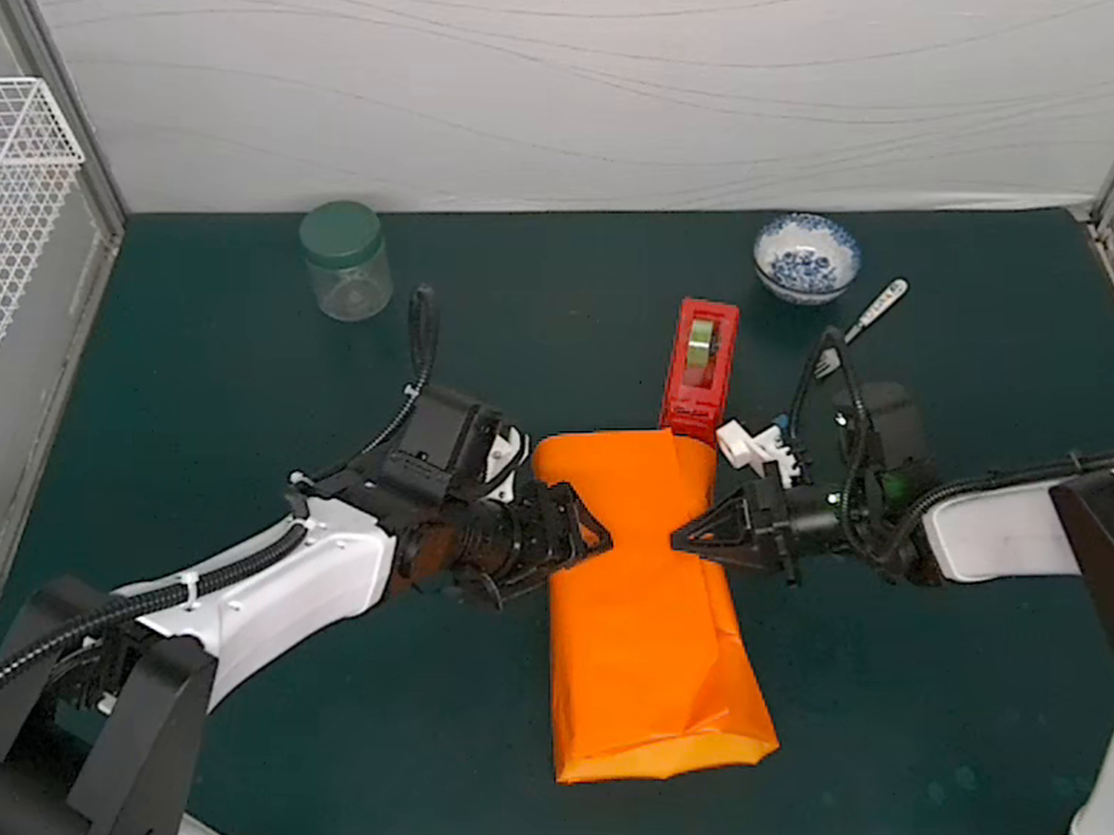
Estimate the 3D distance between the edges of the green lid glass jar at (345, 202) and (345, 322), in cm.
13.7
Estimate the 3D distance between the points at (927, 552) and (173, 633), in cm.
50.8
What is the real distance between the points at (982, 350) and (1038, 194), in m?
0.271
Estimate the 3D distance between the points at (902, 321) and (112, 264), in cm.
90.4
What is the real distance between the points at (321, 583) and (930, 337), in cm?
78.0
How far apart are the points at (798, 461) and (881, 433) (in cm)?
12.2
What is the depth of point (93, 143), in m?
1.177
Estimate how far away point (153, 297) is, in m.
1.174
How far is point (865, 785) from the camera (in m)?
0.834
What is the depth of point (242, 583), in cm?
53.4
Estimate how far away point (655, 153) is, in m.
1.220
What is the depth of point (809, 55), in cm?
111.0
